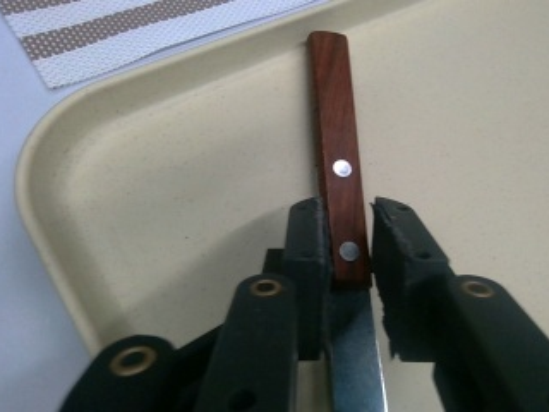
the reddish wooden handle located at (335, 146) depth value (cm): 10.7
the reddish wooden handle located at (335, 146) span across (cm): 1.2
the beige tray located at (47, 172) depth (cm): 10.3
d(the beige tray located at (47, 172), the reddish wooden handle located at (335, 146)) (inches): 3.2
